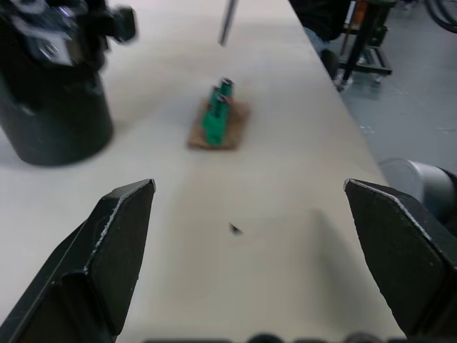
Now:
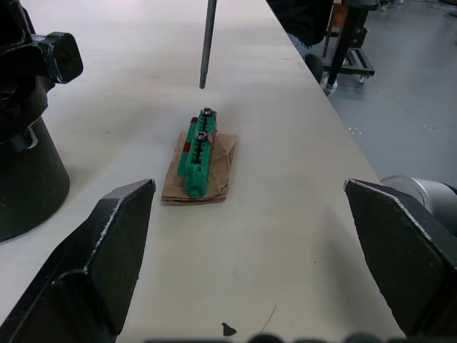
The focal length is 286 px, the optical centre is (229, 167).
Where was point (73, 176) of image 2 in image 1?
[116, 125]
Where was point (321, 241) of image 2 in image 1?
[311, 182]
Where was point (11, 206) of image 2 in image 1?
[76, 138]
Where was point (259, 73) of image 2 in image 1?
[272, 57]
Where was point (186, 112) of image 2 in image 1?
[207, 84]
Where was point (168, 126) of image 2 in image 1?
[192, 94]
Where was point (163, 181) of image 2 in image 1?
[187, 133]
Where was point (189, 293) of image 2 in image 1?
[207, 206]
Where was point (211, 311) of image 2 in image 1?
[222, 218]
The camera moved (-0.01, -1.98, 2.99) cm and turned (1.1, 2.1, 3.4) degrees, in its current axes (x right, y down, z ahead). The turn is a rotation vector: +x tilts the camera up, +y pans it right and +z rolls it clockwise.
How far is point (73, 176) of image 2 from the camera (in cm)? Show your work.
In image 1: (116, 125)
Lens distortion: small
With the camera's turn undone = (116, 125) rotated by (-1.1, -2.1, -3.4) degrees = (102, 137)
Parallax in y = 137 - 176 = -39 px
Pixels from centre = 137 - 167 = -30 px
Depth = (focal length · move down - pixels from centre · move ahead) / parallax = (286 · (-1.98) - (-30) · 2.99) / (-39) = (-566.28 - (-89.7)) / (-39) = -476.58 / (-39) = 12.2 cm
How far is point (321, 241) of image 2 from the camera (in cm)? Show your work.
In image 1: (311, 182)
Lens distortion: small
With the camera's turn undone = (311, 182) rotated by (-1.1, -2.1, -3.4) degrees = (301, 183)
Parallax in y = 183 - 241 = -58 px
Pixels from centre = 183 - 167 = 16 px
Depth = (focal length · move down - pixels from centre · move ahead) / parallax = (286 · (-1.98) - 16 · 2.99) / (-58) = (-566.28 - 47.84) / (-58) = -614.12 / (-58) = 10.6 cm
